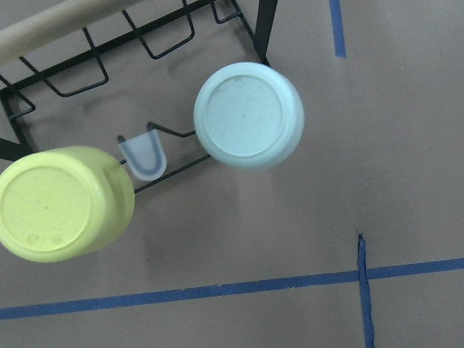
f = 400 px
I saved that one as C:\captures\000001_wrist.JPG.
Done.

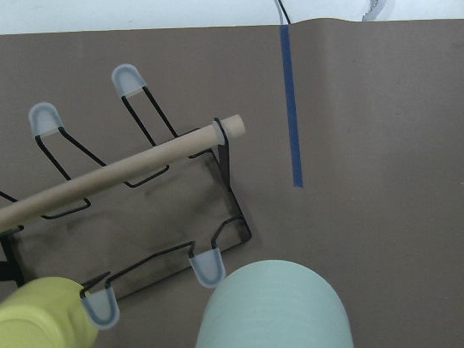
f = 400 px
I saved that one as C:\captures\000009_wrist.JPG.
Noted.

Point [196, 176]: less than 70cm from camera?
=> yes
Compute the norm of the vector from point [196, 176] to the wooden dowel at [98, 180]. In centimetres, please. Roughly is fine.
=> 19
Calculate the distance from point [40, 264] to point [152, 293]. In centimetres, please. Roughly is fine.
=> 12
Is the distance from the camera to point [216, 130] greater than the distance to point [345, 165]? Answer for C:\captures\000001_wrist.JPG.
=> no
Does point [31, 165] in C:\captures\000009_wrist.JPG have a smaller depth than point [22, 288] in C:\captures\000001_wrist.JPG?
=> no
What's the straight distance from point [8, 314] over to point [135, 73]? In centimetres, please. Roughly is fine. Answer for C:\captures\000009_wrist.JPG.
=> 18
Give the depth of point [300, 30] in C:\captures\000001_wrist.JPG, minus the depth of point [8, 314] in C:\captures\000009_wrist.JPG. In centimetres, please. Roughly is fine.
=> 14
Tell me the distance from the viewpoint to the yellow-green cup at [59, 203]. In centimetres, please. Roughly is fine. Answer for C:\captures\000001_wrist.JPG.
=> 21
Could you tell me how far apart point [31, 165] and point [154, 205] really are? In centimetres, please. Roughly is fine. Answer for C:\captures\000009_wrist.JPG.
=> 14
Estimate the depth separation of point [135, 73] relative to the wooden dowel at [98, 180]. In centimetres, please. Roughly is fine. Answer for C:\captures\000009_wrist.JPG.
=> 4
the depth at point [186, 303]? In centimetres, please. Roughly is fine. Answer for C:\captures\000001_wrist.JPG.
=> 36
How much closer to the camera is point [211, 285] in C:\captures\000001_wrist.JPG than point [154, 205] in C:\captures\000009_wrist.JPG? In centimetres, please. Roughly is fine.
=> 6
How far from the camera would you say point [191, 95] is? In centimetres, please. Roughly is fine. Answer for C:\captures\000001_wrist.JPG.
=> 37
